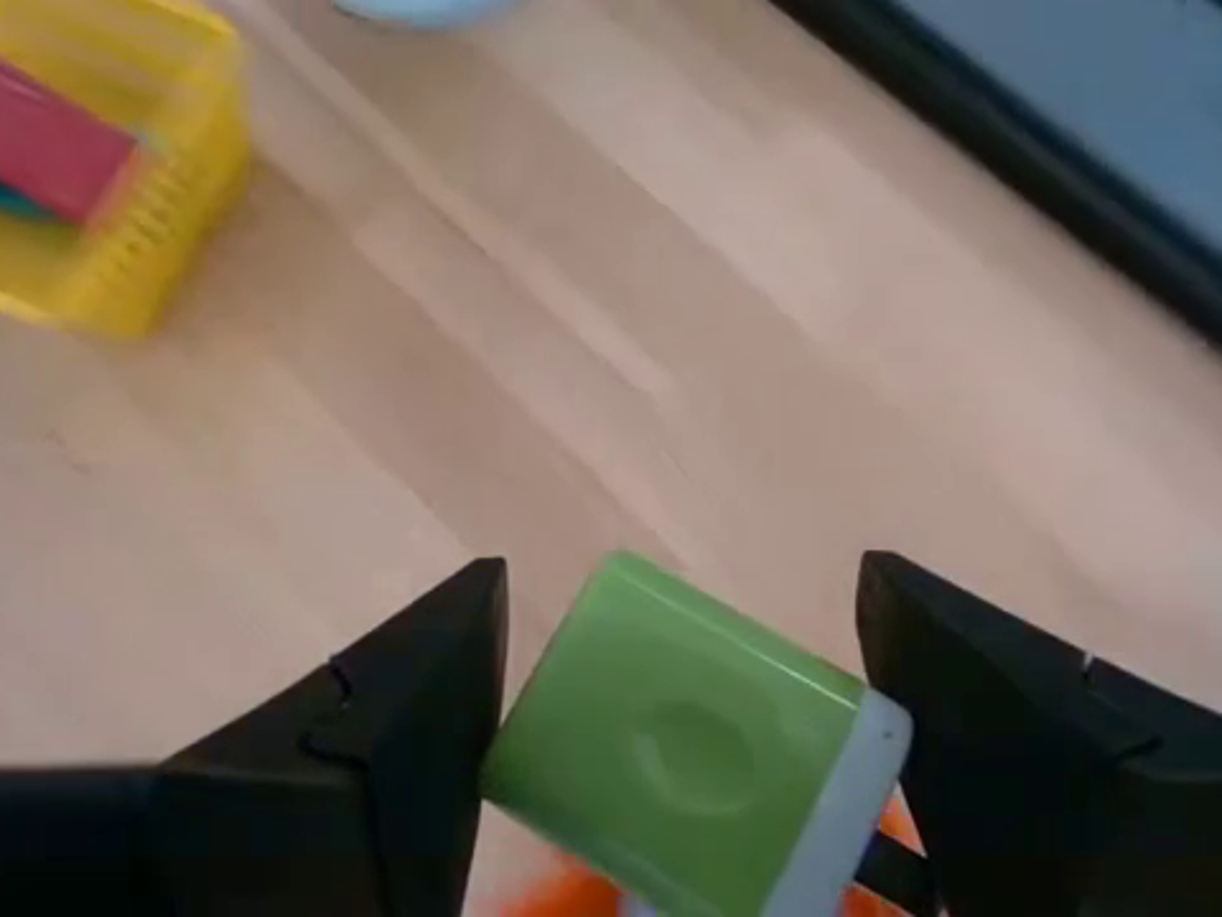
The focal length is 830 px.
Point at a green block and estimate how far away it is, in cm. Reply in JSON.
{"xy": [675, 734], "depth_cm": 8.1}
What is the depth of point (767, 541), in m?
0.281
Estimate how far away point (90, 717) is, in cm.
26.2
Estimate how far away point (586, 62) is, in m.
0.328
